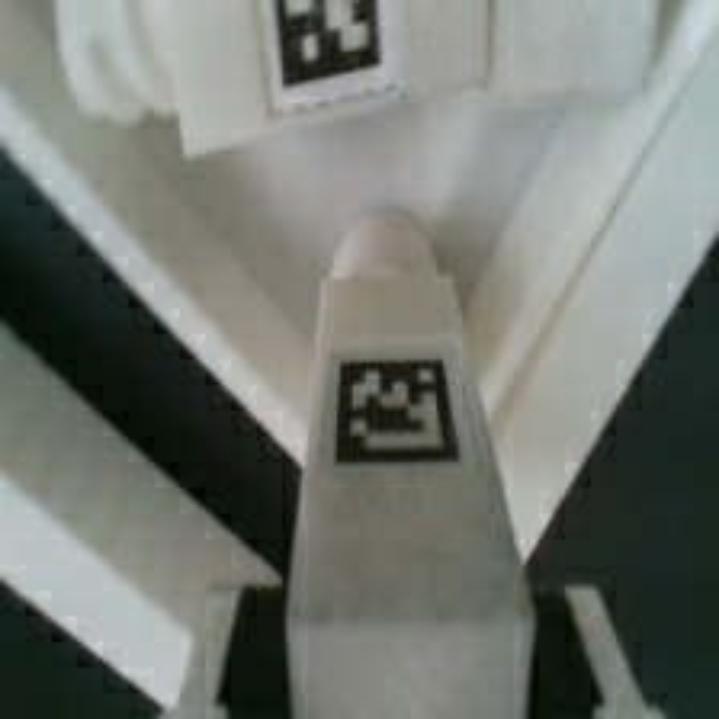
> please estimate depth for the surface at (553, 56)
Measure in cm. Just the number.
10.2
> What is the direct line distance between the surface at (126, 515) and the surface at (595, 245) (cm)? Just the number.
13.8
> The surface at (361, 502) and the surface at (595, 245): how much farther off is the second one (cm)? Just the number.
4.4
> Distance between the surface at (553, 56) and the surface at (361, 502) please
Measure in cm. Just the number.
6.7
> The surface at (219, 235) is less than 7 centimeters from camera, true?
No
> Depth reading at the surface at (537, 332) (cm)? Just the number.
12.6
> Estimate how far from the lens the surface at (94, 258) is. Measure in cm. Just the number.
15.3
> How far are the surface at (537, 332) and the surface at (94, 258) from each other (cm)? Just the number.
12.8
